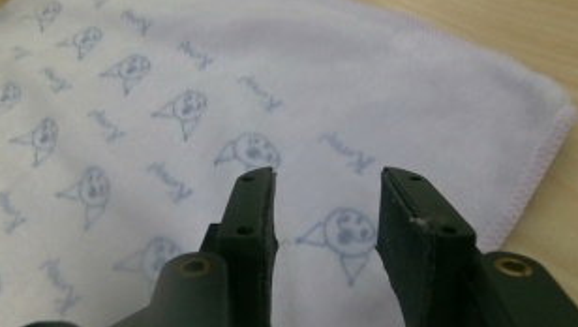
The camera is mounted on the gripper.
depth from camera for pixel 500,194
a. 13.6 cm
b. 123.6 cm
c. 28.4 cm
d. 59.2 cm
a
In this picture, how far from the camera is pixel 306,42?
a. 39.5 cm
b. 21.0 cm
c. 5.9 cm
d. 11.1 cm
b
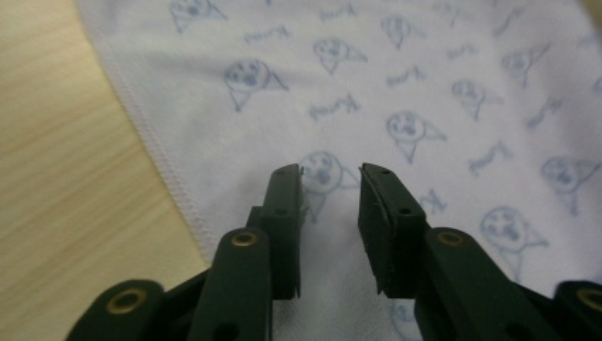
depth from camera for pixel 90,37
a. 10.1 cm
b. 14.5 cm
b
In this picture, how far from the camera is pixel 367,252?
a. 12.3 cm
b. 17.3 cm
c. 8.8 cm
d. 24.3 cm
c
